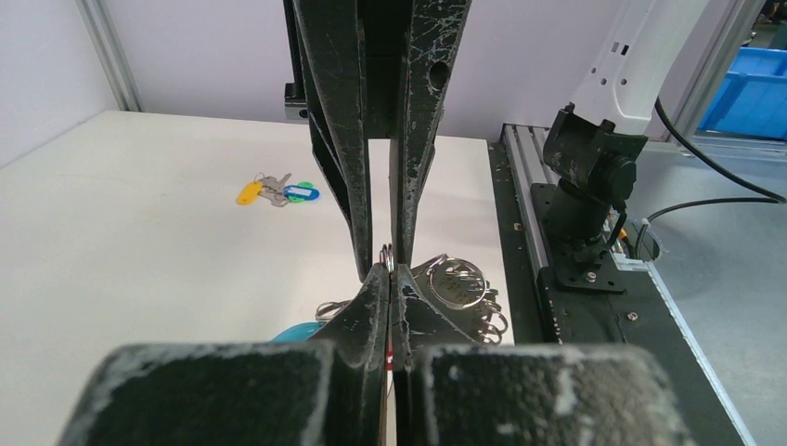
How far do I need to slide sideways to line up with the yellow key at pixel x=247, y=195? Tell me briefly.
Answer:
My estimate is 195mm to the left.
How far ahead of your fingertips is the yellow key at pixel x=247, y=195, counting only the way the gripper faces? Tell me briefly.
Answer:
It's 287mm.
